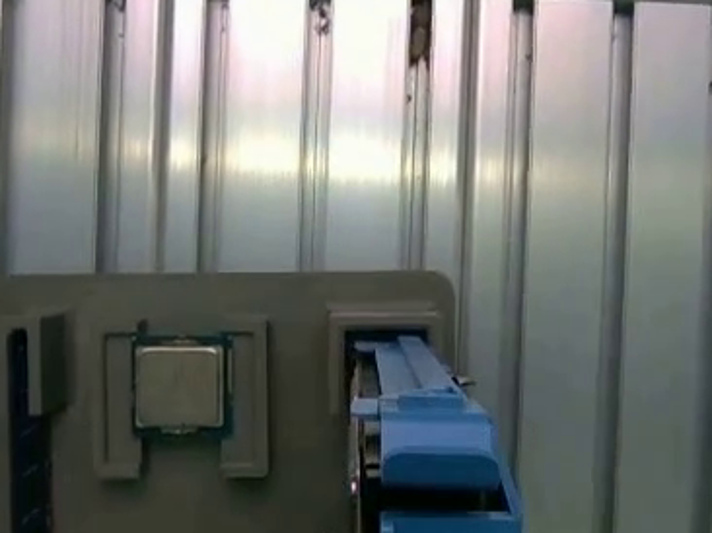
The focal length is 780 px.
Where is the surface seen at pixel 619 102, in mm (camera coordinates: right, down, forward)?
(105, -66, 307)

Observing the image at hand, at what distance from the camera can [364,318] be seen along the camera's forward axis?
0.265m

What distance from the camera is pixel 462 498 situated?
0.119 metres

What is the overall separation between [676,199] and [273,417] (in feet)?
0.592

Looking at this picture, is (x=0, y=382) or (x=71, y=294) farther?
(x=71, y=294)

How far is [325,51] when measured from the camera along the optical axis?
30.8 cm

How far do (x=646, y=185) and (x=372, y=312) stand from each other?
0.409ft

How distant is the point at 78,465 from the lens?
0.968ft

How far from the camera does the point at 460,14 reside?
1.000 feet

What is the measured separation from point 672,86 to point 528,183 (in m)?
0.070

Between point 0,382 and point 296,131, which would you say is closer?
point 0,382

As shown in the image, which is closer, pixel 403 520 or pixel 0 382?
pixel 403 520

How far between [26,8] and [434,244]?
0.185m

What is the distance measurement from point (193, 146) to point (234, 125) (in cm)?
1.8

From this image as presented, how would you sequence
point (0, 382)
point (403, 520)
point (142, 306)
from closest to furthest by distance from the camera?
point (403, 520)
point (0, 382)
point (142, 306)

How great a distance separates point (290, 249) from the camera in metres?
0.304

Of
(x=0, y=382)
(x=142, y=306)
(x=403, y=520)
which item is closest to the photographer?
(x=403, y=520)

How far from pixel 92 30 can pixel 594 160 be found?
20.4cm

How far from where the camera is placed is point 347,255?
304 mm

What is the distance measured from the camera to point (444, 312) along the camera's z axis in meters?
0.297

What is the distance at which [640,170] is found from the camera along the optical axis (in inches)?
12.03

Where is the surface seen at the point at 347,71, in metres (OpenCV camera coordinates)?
(-0.003, -0.077, 0.305)

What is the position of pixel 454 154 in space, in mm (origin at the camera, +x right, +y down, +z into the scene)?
(39, -44, 305)
